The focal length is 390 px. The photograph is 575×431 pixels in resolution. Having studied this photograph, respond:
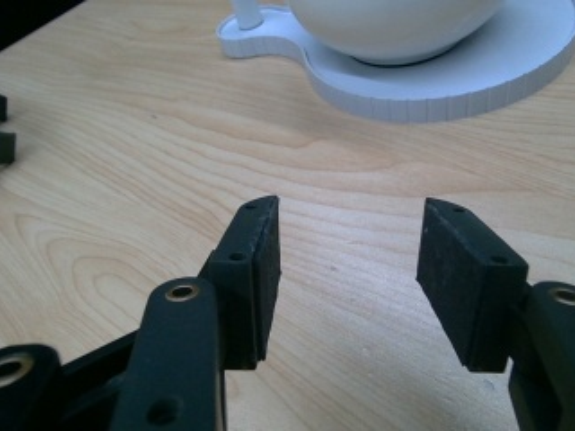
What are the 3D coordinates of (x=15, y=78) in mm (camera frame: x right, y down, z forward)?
(-277, -141, 420)

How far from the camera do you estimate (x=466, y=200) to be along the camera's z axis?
16.8 cm

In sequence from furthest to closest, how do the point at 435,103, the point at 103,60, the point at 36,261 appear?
the point at 103,60 → the point at 36,261 → the point at 435,103

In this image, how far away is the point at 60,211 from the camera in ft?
0.820

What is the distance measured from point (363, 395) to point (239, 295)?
8.1 cm

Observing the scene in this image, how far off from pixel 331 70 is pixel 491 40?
0.094 metres

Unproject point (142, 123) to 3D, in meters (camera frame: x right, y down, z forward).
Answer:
(-0.103, -0.067, 0.290)

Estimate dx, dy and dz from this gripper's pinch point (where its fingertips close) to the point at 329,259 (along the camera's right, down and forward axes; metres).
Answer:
(0.001, 0.013, 0.059)

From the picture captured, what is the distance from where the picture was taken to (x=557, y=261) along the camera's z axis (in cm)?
13.9

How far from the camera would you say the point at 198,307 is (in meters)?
0.067

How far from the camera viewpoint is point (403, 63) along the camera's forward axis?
0.716 ft

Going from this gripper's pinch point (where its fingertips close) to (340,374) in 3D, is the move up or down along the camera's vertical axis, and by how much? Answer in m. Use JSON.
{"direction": "down", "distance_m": 0.051}

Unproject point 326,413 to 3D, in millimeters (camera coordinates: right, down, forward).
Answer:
(13, 68, 132)

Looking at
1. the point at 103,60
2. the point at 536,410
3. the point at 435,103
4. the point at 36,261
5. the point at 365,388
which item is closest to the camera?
the point at 536,410

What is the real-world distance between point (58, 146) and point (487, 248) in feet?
1.030

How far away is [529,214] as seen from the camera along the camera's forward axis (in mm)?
154

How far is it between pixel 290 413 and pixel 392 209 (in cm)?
9.6

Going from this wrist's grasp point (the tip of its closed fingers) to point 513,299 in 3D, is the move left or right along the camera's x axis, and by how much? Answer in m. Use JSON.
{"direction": "right", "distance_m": 0.025}

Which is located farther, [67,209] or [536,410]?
[67,209]

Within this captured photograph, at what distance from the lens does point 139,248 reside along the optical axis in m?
0.208

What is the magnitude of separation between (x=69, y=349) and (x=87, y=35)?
39.3 centimetres

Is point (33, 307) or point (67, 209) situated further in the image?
point (67, 209)

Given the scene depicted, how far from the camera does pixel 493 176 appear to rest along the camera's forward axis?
17.2cm

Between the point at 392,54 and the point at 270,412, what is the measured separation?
18.0 centimetres

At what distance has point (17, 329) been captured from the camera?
198 millimetres

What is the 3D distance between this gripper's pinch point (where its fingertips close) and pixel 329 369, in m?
0.058

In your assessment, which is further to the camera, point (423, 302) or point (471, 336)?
point (423, 302)
